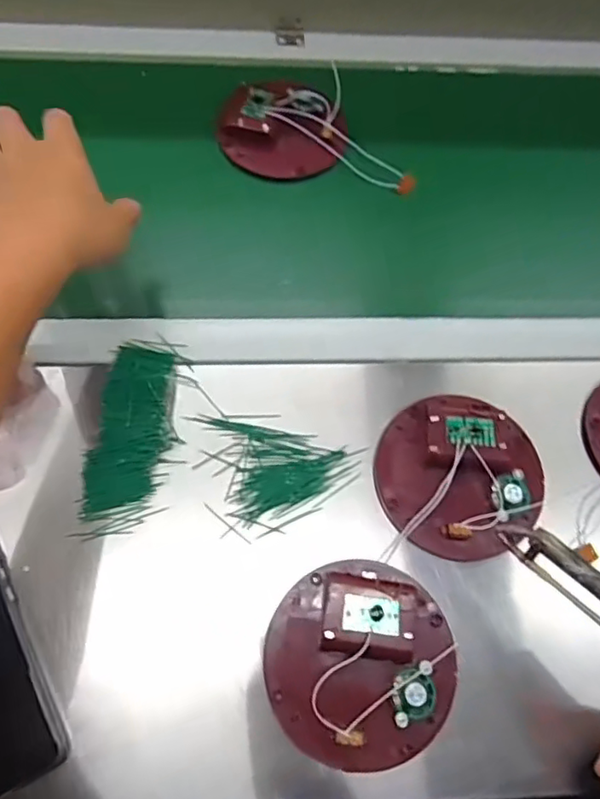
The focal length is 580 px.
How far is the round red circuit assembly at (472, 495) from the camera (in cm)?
42.0
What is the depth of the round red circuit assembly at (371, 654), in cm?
36.7
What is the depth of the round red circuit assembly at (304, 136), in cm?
54.8
